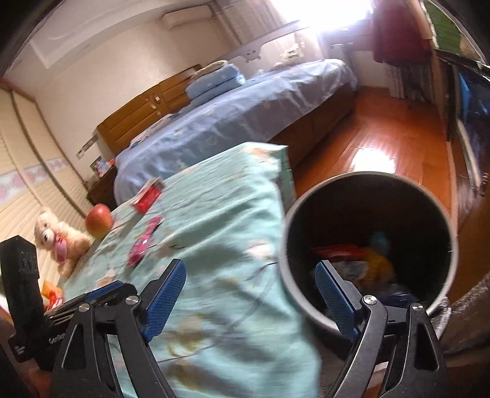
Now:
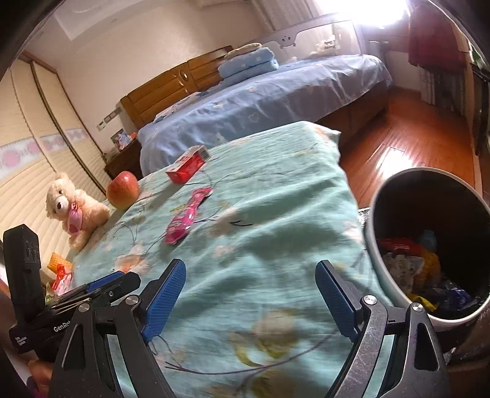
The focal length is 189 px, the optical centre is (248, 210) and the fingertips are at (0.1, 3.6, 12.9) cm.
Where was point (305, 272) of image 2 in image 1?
[215, 284]
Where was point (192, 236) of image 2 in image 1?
[145, 259]
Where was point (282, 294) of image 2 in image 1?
[197, 302]
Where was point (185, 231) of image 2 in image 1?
[140, 256]
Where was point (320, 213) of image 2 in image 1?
[229, 235]
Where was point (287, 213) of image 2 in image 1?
[208, 236]
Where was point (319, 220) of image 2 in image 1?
[226, 241]
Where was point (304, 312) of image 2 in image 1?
[209, 316]
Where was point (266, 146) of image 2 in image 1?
[207, 173]
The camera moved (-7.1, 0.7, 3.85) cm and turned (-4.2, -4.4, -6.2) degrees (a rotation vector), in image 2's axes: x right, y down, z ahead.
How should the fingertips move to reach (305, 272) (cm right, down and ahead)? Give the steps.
Match in image 1: (215, 284)
Lens distortion: too large to triangulate
Depth by eye ≈ 13.7 cm
Right of the camera ≈ 4.4 cm
Down from the camera ≈ 4.8 cm
From the fingertips = (right, down, depth) - fingertips = (4.4, 4.8, 13.7) - (0.1, 3.6, 12.9) = (4.3, 1.2, 0.8) cm
Between the fingers? maybe
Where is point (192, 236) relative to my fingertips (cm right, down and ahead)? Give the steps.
Match in image 1: (145, 259)
Lens distortion: too large to triangulate
Depth by eye ≈ 21.8 cm
Right of the camera ≈ -6.8 cm
Down from the camera ≈ 3.1 cm
From the fingertips = (right, down, depth) - fingertips = (-6.8, 3.1, 21.8) - (0.1, 3.6, 12.9) = (-6.9, -0.5, 8.9) cm
Between the fingers? no
